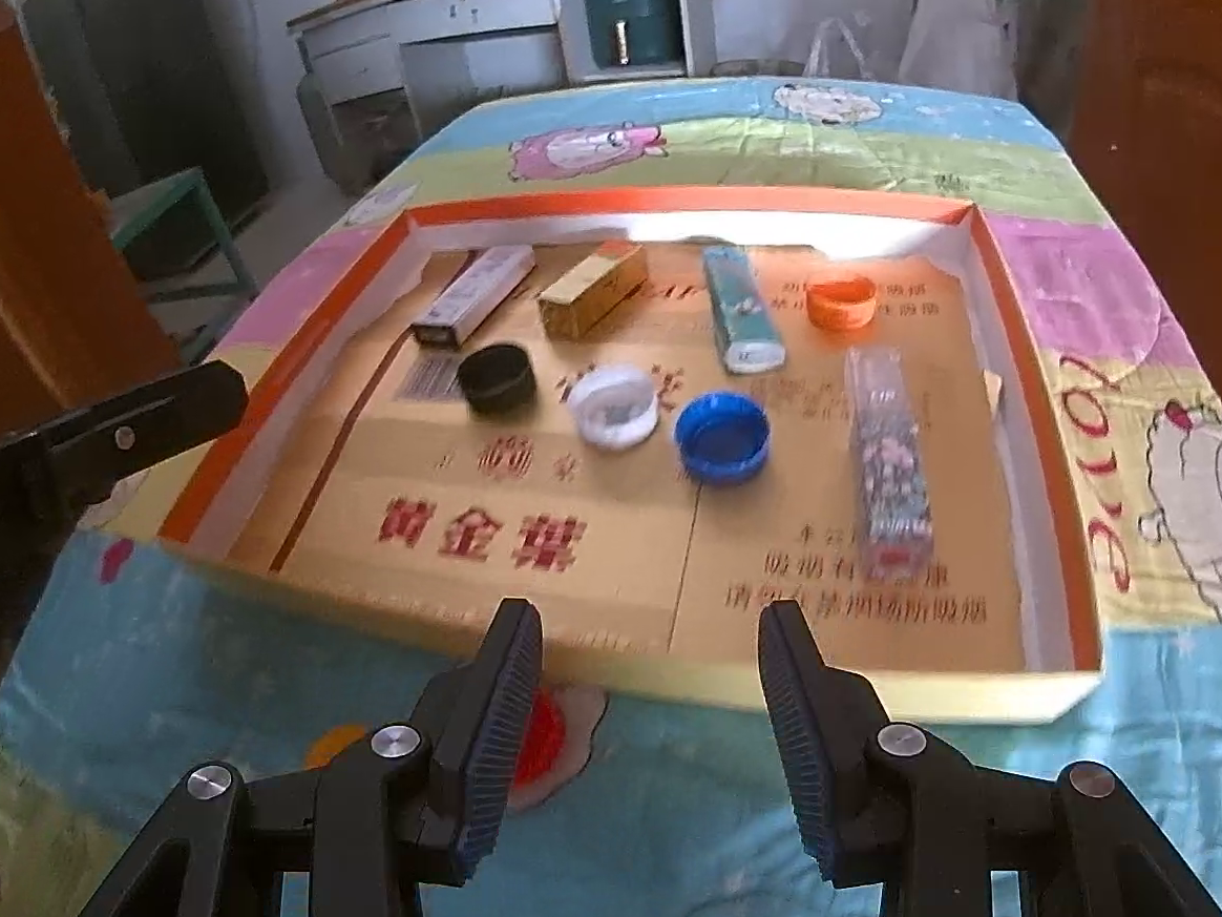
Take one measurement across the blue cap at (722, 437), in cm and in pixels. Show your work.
Real span: about 3.0 cm
Opposite edges: (675, 437), (768, 437)
Span in the image = 768 - 675 = 93 px
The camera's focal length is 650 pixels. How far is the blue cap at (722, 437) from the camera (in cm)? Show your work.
Depth = focal length * real span / span in the image = 650 * 3.0 / 93 = 21.0 cm
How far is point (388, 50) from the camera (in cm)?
149.1
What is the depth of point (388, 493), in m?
0.226
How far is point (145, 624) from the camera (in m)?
0.197
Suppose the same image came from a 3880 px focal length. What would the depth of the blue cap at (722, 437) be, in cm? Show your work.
Depth = focal length * real span / span in the image = 3880 * 3.0 / 93 = 125.2 cm
